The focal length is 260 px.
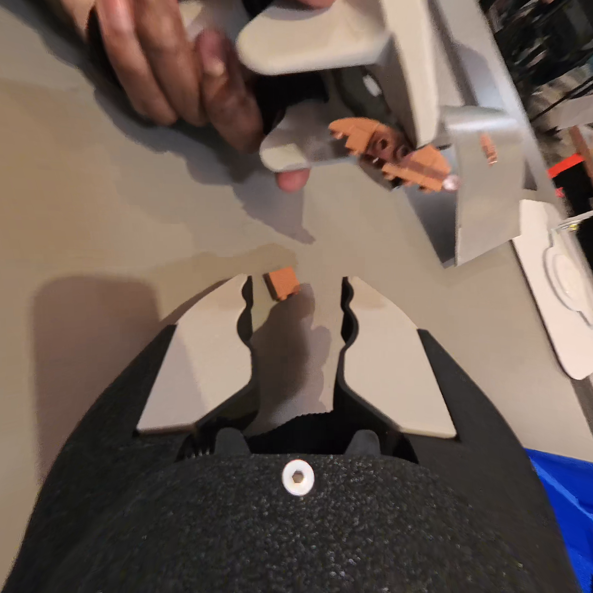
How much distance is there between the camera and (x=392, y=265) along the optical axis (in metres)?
0.218

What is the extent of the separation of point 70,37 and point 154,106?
0.285ft

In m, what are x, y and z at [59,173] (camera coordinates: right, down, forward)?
(-0.119, -0.062, 0.132)

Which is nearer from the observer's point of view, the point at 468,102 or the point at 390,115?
the point at 390,115

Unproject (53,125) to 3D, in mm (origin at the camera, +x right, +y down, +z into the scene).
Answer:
(-126, -89, 137)

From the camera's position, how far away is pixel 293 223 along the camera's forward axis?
18.6 cm

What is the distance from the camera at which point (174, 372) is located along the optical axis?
75 mm

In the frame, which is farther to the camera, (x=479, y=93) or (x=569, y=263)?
(x=479, y=93)

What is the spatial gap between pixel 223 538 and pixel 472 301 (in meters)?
0.279

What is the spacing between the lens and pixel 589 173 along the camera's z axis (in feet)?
3.630

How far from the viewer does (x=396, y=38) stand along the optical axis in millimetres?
79

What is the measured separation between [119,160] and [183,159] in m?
0.034

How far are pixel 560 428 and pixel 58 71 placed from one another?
1.571ft

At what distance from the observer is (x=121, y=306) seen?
0.423ft

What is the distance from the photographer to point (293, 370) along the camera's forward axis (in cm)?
15.8

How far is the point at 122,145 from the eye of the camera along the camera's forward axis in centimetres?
14.9

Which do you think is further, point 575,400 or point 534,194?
point 534,194

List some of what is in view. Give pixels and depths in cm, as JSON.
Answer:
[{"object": "small orange brick", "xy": [281, 282], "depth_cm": 15.8}, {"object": "wing-shaped assembly", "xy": [361, 133], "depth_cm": 9.4}, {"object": "grey booklet", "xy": [487, 211], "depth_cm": 24.4}]
